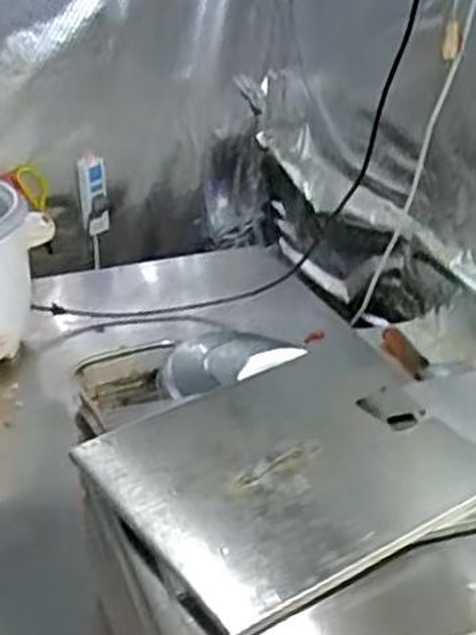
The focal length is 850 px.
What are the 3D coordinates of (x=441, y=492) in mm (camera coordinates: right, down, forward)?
(175, 151, 737)

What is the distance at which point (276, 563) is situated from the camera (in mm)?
673

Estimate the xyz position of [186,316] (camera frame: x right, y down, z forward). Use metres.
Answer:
(-0.087, -0.002, 1.440)

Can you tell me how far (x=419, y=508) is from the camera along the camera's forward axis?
71.9 centimetres

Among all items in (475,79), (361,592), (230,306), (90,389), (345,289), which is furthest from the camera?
(345,289)

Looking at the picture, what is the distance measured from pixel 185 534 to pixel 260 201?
1.167 metres

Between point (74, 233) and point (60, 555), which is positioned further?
point (74, 233)

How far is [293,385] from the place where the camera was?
0.859 m

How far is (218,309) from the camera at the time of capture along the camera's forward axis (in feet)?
4.691

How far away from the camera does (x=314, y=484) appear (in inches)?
29.33

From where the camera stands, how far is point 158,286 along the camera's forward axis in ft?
5.319

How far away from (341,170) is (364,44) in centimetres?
20.0

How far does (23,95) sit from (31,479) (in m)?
0.730

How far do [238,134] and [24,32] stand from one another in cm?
44.7

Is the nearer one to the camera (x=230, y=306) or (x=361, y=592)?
(x=361, y=592)

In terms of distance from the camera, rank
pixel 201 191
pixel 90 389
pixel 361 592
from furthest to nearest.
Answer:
1. pixel 201 191
2. pixel 90 389
3. pixel 361 592

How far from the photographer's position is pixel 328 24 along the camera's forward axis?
4.897ft

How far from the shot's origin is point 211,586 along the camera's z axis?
25.96 inches

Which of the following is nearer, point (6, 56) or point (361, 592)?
point (361, 592)

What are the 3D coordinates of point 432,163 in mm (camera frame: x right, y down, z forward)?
(271, -213, 1234)

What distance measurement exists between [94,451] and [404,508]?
284mm

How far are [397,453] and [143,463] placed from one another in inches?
9.19

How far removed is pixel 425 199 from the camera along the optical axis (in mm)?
1290
